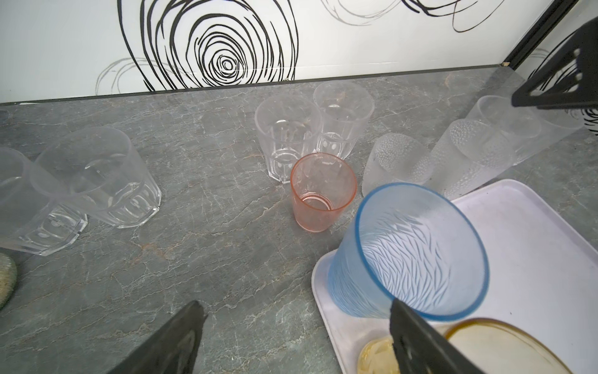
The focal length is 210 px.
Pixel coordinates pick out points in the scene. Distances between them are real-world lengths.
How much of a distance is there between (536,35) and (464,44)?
0.189 metres

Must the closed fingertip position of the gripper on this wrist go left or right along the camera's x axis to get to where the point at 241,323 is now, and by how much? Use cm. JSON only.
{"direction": "left", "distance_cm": 5.9}

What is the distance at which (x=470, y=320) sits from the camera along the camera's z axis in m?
0.112

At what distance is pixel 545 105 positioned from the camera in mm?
219

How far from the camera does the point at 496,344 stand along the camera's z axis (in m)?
0.112

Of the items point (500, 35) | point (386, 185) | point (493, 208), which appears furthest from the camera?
point (500, 35)

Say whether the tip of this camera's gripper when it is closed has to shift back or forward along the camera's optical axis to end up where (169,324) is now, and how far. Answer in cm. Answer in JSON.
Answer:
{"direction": "back", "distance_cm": 1.8}

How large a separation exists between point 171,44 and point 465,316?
0.530 meters

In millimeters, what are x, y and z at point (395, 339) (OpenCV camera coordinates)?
(42, 59, 89)

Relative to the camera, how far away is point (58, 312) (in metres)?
0.217

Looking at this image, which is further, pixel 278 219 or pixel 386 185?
pixel 278 219

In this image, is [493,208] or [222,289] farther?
[493,208]

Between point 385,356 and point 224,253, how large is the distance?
0.674ft

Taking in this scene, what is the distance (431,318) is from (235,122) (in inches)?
14.44

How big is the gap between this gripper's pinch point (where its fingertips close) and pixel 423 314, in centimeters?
7.1

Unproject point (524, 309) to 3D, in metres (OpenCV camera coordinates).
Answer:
(0.272, 0.134, 0.250)

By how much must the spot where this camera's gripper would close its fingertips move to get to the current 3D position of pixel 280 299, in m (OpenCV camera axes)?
(-0.018, 0.066, 0.145)

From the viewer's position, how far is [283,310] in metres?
0.233

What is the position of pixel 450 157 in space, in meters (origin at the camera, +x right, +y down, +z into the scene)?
(0.185, -0.037, 0.253)

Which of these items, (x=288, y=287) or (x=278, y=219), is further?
(x=278, y=219)

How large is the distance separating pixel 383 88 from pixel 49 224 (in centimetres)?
58.5

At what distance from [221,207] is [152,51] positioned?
1.068 ft

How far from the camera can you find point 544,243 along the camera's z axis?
0.296 metres

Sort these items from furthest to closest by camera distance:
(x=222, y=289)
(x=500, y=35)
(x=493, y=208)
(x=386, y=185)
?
(x=500, y=35) > (x=493, y=208) > (x=222, y=289) > (x=386, y=185)

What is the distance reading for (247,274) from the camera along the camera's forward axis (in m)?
0.250

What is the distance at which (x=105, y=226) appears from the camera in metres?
0.267

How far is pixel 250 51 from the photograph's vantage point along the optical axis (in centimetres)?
42.9
